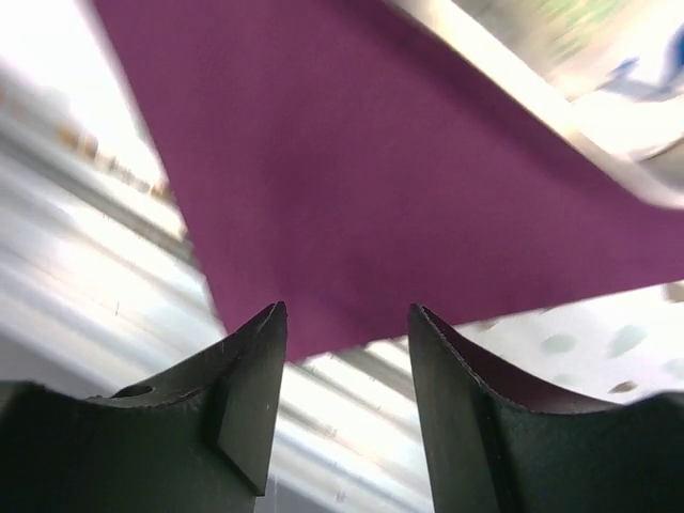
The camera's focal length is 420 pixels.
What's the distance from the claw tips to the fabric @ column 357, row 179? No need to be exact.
6 cm in a straight line.
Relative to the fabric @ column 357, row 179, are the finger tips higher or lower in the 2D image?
The finger tips are lower in the 2D image.
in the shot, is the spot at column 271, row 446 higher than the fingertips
No.
